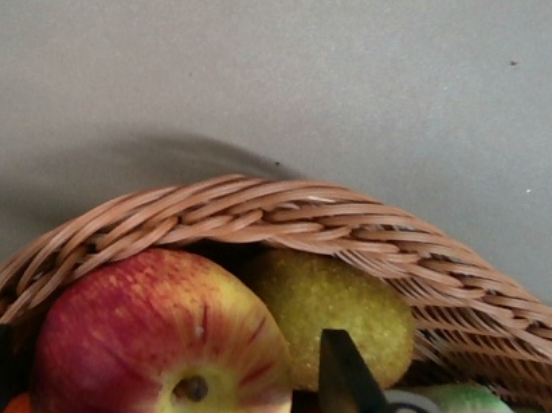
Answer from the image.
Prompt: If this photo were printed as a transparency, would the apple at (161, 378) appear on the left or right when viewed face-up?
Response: left

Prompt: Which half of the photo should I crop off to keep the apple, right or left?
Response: right

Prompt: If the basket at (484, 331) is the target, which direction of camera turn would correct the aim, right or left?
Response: right

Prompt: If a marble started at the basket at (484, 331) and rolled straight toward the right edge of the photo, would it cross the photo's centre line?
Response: no

